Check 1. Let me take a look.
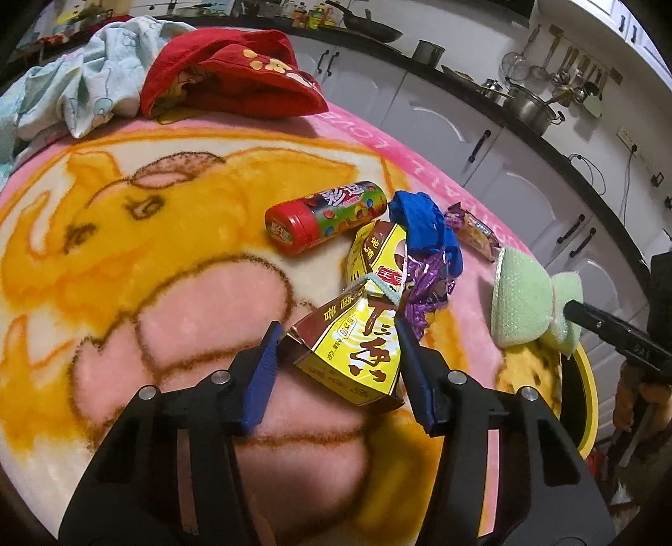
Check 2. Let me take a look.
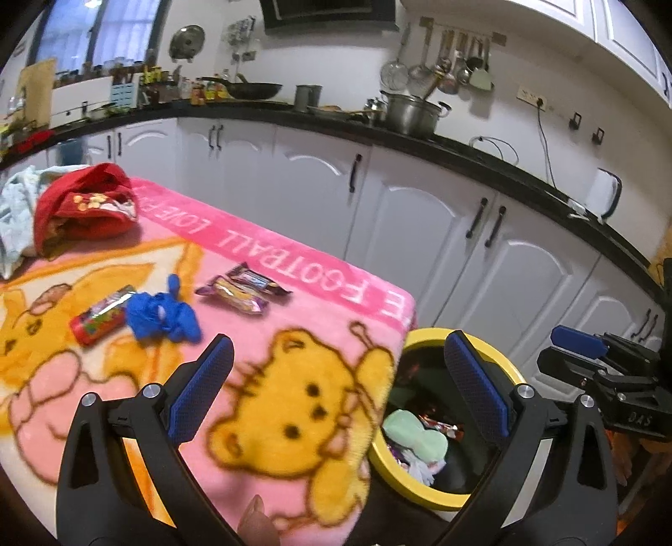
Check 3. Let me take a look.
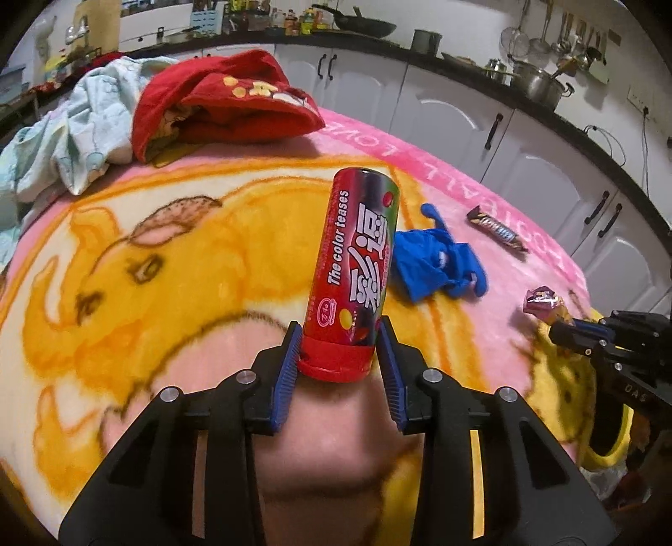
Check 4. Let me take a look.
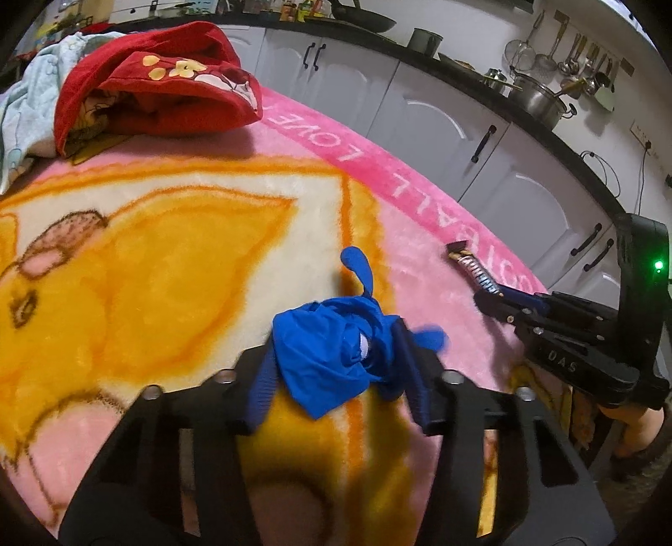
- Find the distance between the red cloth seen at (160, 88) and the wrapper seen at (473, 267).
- 28.7 cm.
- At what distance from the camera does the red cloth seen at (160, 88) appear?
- 12.9 cm.
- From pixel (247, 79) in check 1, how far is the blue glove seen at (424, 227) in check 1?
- 25.8 cm.
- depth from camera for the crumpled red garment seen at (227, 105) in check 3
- 21.0 cm.
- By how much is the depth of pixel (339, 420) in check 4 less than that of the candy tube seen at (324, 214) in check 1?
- 4.8 cm.
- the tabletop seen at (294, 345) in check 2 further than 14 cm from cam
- Yes.
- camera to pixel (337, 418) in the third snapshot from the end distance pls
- 18.6 cm.
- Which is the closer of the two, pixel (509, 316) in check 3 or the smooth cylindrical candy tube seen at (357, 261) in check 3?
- The smooth cylindrical candy tube seen at (357, 261) in check 3.
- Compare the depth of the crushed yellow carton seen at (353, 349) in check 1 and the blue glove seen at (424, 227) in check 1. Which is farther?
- The blue glove.
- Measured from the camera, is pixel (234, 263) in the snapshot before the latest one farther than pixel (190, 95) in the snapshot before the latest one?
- No.
